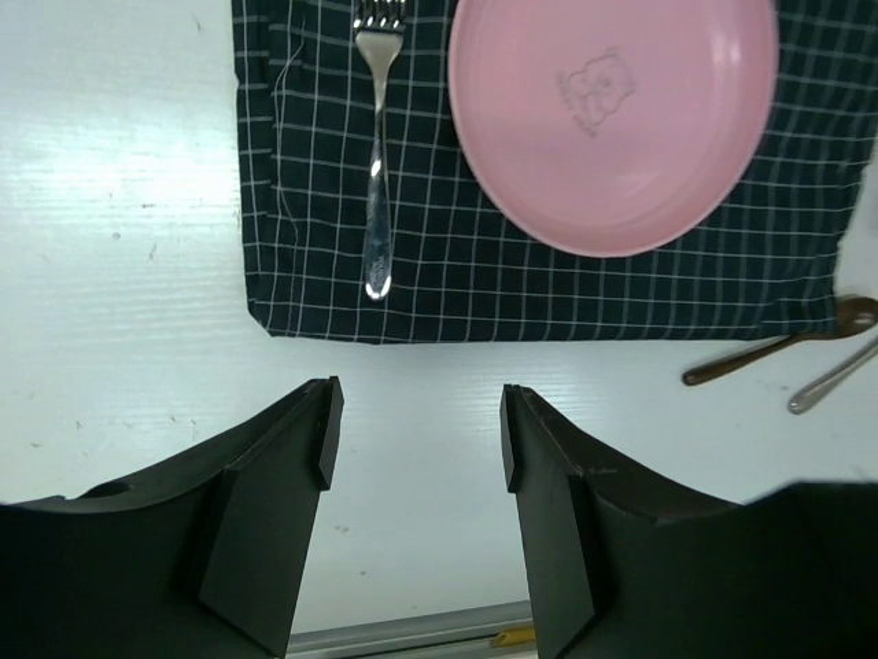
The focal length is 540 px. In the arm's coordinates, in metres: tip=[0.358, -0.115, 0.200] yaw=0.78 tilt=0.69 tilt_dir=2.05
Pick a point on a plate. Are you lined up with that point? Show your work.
Plate: pixel (611, 117)
Going straight down, the gripper lands at: (358, 295)
Gap right in the picture ≈ 0.155 m
Gap up in the picture ≈ 0.105 m
Picture right, in the arm's axes = (cos(yaw), sin(yaw)) = (cos(0.78), sin(0.78)) = (0.711, 0.703)
Picture up, in the arm's axes = (-sin(yaw), cos(yaw)) = (-0.703, 0.711)
Move = gap right * picture right + gap up * picture up = 0.155 * (0.711, 0.703) + 0.105 * (-0.703, 0.711) = (0.036, 0.184) m
Goal = tip + move = (0.358, -0.115) + (0.036, 0.184) = (0.394, 0.069) m
Distance to move = sqrt(0.036^2 + 0.184^2) = 0.187 m
Lined up (within 0.02 m)? 0.187 >= 0.02, so no
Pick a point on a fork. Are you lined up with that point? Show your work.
Fork: pixel (379, 19)
Going straight down, the gripper lands at: (358, 295)
Gap right in the picture ≈ 0.015 m
Gap up in the picture ≈ 0.149 m
Picture right, in the arm's axes = (cos(yaw), sin(yaw)) = (cos(0.78), sin(0.78)) = (0.711, 0.703)
Picture up, in the arm's axes = (-sin(yaw), cos(yaw)) = (-0.703, 0.711)
Move = gap right * picture right + gap up * picture up = 0.015 * (0.711, 0.703) + 0.149 * (-0.703, 0.711) = (-0.094, 0.116) m
Goal = tip + move = (0.358, -0.115) + (-0.094, 0.116) = (0.264, 0.001) m
Distance to move = sqrt((-0.094)^2 + 0.116^2) = 0.149 m
Lined up (within 0.02 m)? 0.149 >= 0.02, so no
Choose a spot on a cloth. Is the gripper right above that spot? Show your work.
Cloth: pixel (748, 275)
Going straight down, the gripper lands at: (358, 295)
Gap right in the picture ≈ 0.264 m
Gap up in the picture ≈ 0.008 m
Picture right, in the arm's axes = (cos(yaw), sin(yaw)) = (cos(0.78), sin(0.78)) = (0.711, 0.703)
Picture up, in the arm's axes = (-sin(yaw), cos(yaw)) = (-0.703, 0.711)
Move = gap right * picture right + gap up * picture up = 0.264 * (0.711, 0.703) + 0.008 * (-0.703, 0.711) = (0.182, 0.191) m
Goal = tip + move = (0.358, -0.115) + (0.182, 0.191) = (0.540, 0.076) m
Distance to move = sqrt(0.182^2 + 0.191^2) = 0.264 m
Lined up (within 0.02 m)? 0.264 >= 0.02, so no
